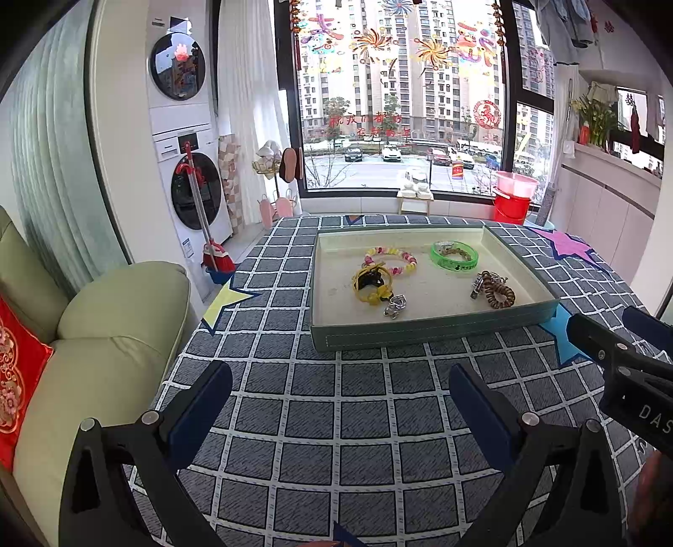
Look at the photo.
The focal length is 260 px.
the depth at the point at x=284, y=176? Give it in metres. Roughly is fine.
1.63m.
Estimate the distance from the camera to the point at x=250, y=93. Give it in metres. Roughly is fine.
1.44m.
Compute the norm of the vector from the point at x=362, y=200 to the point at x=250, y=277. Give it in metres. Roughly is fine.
1.83m.
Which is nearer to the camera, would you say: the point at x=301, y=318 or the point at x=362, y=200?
The point at x=301, y=318.
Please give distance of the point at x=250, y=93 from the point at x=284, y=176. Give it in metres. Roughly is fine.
0.76m.
